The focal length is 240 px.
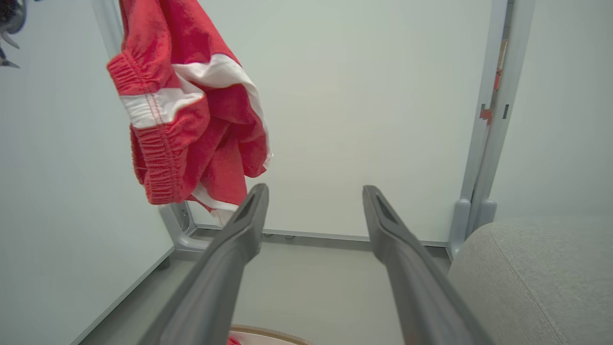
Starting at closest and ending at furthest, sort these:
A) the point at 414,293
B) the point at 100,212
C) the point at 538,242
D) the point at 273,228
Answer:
the point at 414,293 → the point at 538,242 → the point at 100,212 → the point at 273,228

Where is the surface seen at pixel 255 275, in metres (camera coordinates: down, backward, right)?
(0.348, -0.781, -0.171)

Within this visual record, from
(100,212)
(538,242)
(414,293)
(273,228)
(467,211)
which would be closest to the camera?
(414,293)

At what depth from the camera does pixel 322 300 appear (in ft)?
2.206

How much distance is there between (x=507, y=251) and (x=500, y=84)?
1.369 ft

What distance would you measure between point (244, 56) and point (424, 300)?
720mm

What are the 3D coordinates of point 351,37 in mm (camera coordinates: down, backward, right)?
(-334, -581, 113)

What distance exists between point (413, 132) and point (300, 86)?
13.12 inches

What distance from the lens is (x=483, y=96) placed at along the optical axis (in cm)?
56.6

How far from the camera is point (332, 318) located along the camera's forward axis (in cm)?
61.8

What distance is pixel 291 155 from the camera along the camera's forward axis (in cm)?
74.0

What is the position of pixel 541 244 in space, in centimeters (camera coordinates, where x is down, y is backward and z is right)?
(10.9, -33.7, 35.3)

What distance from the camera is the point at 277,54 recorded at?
0.633m

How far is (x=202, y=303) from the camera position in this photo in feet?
0.197

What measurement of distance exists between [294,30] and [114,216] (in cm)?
69.2

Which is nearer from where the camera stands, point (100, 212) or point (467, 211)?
point (100, 212)

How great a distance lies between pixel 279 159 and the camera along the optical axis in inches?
29.78

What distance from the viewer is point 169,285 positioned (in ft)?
2.543

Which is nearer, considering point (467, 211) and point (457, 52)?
point (457, 52)

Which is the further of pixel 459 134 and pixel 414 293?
pixel 459 134

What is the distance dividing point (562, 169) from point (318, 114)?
65.3cm

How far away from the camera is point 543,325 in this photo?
0.253 meters

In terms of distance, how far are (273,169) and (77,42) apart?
22.88 inches
